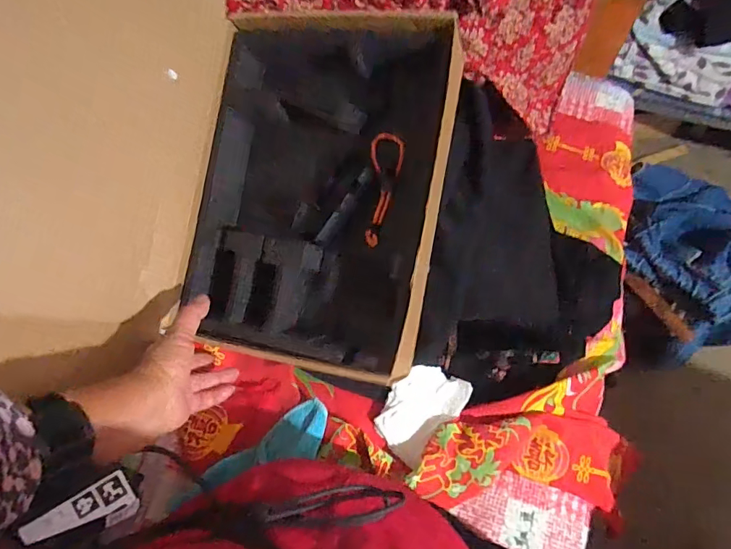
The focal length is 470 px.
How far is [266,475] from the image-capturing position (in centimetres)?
40.1

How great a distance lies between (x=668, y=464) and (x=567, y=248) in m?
0.635

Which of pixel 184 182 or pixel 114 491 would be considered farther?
pixel 184 182

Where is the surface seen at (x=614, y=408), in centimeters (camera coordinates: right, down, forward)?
(54.5, 29.3, 103.1)

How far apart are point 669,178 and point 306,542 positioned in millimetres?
833

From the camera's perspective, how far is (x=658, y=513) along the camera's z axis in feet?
3.052

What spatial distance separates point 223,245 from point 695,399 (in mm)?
948

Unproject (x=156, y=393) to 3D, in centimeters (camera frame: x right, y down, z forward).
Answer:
(-16.9, 9.6, 38.0)

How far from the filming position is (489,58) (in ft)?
2.195

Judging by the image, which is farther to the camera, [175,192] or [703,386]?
[703,386]

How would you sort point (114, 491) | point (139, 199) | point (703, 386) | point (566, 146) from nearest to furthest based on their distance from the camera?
point (114, 491) → point (139, 199) → point (566, 146) → point (703, 386)

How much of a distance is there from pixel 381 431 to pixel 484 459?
0.119 m

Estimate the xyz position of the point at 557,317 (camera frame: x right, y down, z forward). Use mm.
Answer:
(236, 53, 577)

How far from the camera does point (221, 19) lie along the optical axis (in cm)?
52.2

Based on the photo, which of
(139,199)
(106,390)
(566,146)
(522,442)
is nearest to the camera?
(106,390)

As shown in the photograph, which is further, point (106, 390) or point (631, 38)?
point (631, 38)

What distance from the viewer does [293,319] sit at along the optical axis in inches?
19.38

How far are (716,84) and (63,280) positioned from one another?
1.183 metres

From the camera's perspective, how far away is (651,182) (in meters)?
0.830

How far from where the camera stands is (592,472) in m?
0.547

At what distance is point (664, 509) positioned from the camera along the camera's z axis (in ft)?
3.029

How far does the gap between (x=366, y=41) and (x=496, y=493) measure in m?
0.520

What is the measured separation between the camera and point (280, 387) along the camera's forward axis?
1.838 feet
